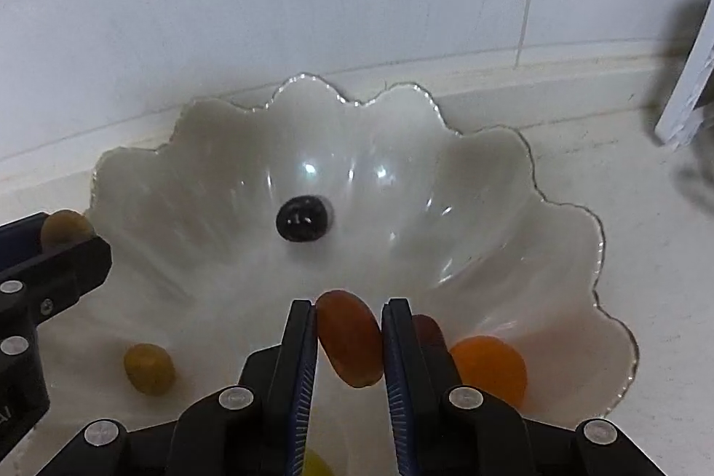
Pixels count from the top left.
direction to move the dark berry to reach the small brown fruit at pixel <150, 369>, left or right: left
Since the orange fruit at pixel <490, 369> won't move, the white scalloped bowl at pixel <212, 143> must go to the right in the image to meet it.
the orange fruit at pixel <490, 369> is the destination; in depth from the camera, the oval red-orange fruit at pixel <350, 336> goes farther
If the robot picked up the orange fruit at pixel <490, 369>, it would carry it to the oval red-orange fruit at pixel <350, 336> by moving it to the left in the frame.
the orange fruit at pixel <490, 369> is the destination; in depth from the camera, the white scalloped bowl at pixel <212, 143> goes closer
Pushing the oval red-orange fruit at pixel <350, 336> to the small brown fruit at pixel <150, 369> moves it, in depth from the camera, farther
